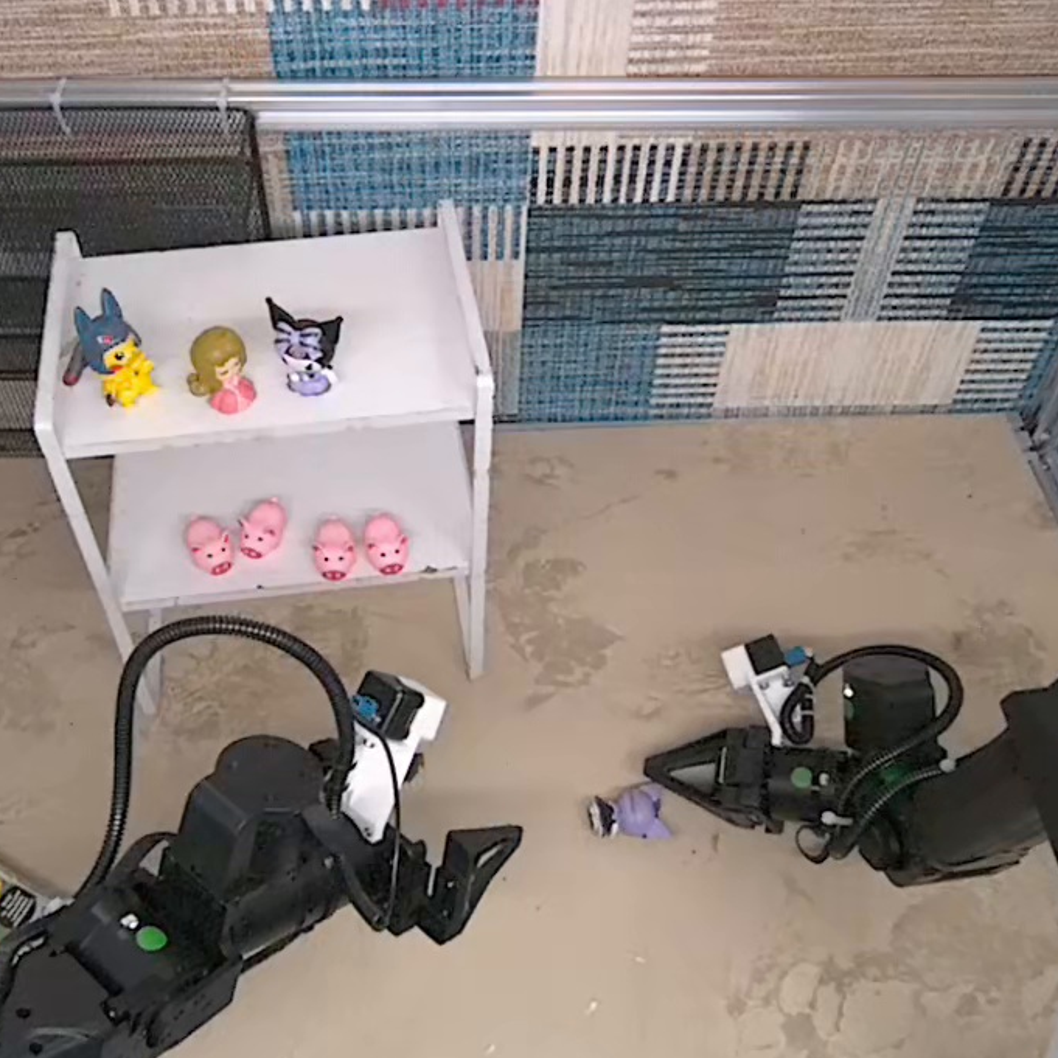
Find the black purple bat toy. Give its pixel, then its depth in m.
(305, 345), 0.749 m
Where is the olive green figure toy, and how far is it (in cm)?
(218, 376), 76.2 cm
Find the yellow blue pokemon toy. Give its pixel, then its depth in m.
(107, 348), 0.751 m
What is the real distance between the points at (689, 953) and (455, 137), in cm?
69.4
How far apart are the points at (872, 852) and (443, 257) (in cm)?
51.1
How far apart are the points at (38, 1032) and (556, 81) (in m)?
0.801
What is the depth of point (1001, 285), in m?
1.145
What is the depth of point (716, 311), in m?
1.169
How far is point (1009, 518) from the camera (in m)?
1.162
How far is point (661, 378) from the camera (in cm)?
123.5
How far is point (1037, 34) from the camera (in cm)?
95.5
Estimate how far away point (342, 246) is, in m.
0.882
